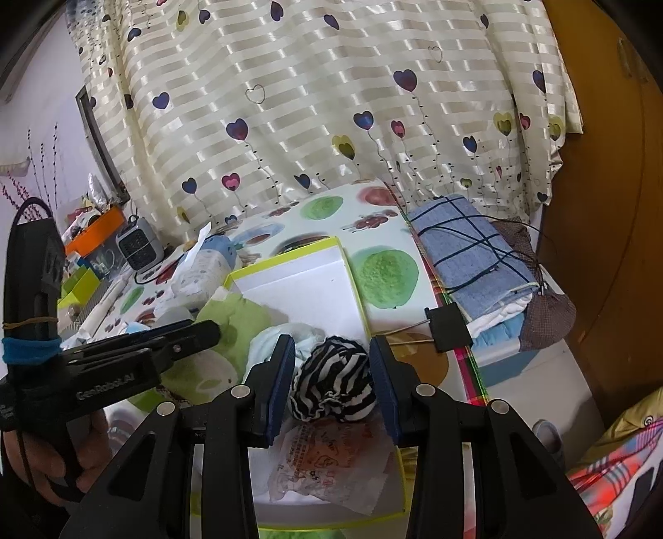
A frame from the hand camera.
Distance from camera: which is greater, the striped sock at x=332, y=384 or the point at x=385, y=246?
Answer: point at x=385, y=246
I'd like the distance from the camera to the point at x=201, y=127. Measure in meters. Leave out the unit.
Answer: 0.527
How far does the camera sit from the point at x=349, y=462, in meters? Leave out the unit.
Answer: 0.116
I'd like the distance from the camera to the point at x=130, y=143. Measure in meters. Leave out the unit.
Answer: 0.468
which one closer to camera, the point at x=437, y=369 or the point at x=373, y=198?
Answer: point at x=437, y=369
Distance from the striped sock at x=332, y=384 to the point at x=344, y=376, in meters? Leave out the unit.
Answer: 0.010
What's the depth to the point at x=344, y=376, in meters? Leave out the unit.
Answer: 0.159
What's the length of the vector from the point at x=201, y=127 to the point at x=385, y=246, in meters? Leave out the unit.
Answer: 0.586
